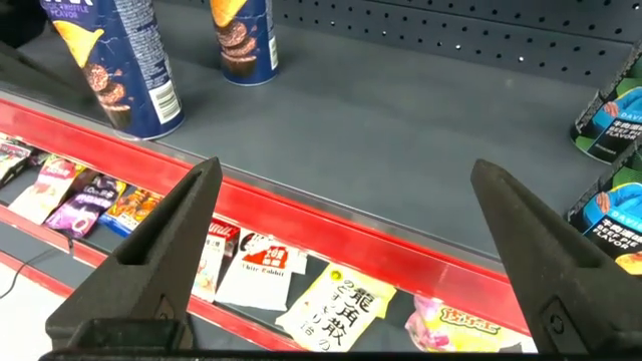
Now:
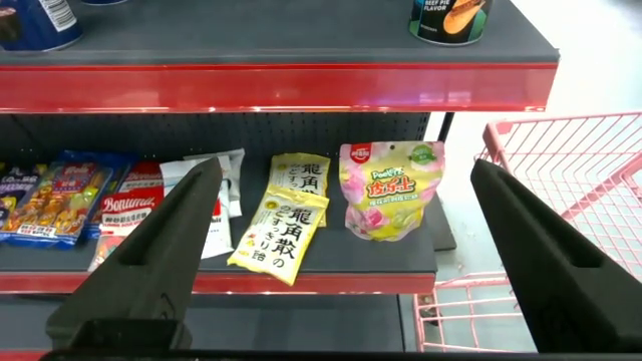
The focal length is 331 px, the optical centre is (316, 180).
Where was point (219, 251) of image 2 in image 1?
[271, 306]
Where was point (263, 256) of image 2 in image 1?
[311, 330]
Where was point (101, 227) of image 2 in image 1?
hidden
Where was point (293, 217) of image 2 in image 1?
[354, 297]
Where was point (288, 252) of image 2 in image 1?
[337, 336]
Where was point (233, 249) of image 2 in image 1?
[285, 309]
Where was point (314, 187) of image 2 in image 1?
hidden
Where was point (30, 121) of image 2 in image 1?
hidden
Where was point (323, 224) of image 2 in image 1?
[382, 315]
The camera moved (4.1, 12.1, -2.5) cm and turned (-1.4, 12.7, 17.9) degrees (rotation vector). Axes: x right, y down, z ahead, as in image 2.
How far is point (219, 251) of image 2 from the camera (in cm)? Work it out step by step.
Match in image 1: (271, 306)
Lens distortion: small
With the camera's turn undone = (271, 306) rotated by (1.4, -12.7, -17.9) degrees = (237, 322)
Parallax in y = 322 - 251 = 71 px
Pixels from centre = 322 - 180 = 142 px
Depth = (focal length × move down - pixels from centre × move ahead) / parallax = (331 × 12.1 - 142 × (-2.5)) / 71 = (4005.1 - (-355)) / 71 = 4360.1 / 71 = 61.4 cm
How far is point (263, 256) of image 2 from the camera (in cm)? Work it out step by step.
Match in image 1: (311, 330)
Lens distortion: small
With the camera's turn undone = (311, 330) rotated by (1.4, -12.7, -17.9) degrees = (284, 328)
Parallax in y = 328 - 256 = 72 px
Pixels from centre = 328 - 180 = 148 px
Depth = (focal length × move down - pixels from centre × move ahead) / parallax = (331 × 12.1 - 148 × (-2.5)) / 72 = (4005.1 - (-370)) / 72 = 4375.1 / 72 = 60.8 cm
